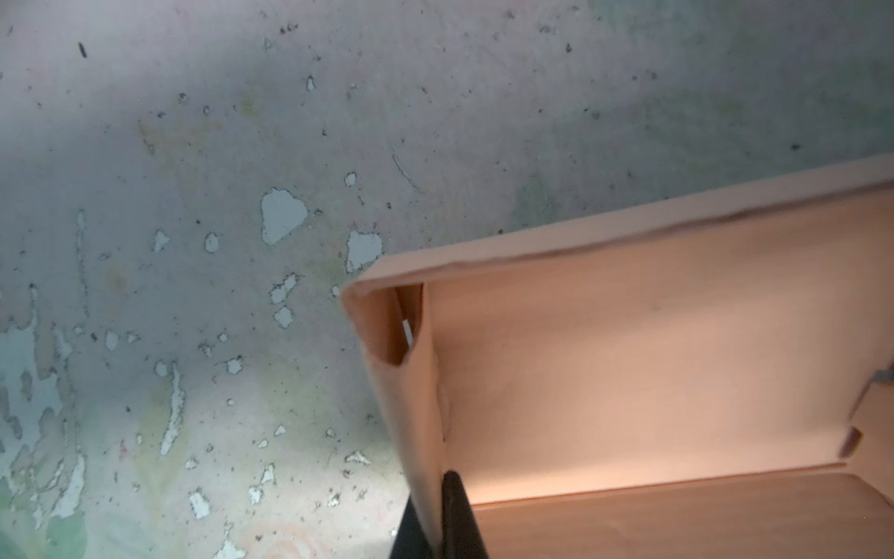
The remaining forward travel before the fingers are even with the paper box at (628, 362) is 2.7 cm.
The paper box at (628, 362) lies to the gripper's right.
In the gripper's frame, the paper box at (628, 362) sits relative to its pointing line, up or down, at 2.2 cm up.
